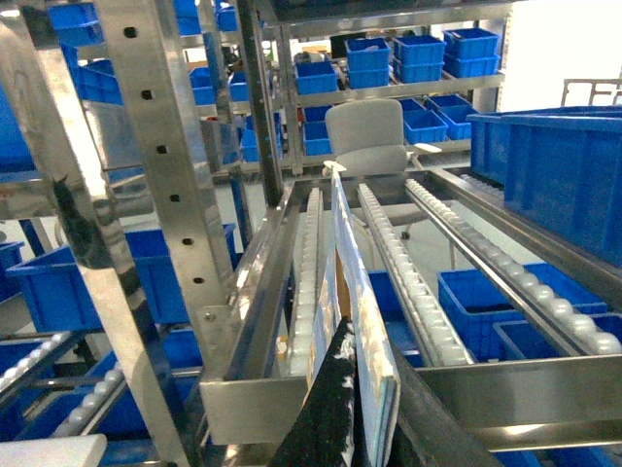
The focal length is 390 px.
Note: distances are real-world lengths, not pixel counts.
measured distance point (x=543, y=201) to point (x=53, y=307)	42.2 in
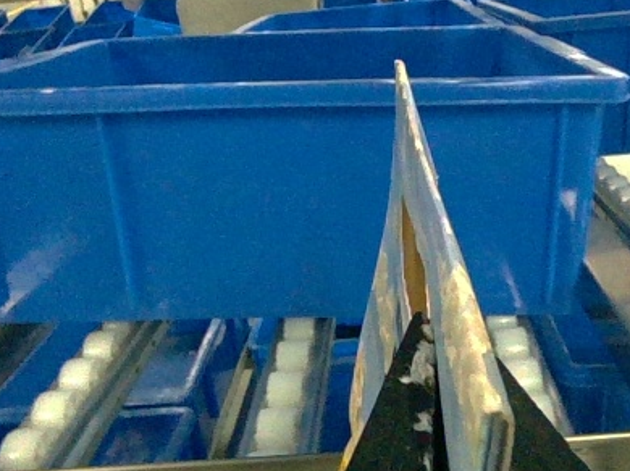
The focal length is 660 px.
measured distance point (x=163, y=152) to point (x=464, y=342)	15.2 in
